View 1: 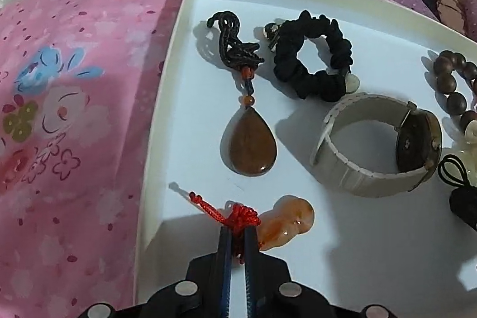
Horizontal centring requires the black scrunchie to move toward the left.
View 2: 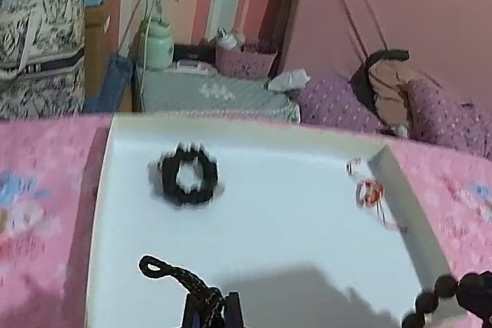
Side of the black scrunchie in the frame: left.
